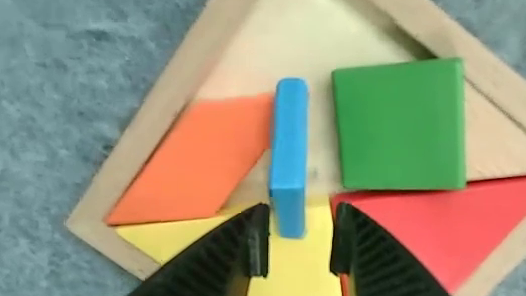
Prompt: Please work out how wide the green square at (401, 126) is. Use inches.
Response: Approximately 1.4 in.

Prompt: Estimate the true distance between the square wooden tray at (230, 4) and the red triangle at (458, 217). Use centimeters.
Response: approx 9.1 cm

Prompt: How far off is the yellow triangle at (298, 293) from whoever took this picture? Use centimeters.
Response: Approximately 14.3 cm.

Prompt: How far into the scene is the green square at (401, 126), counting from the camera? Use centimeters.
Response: Close to 12.5 cm.

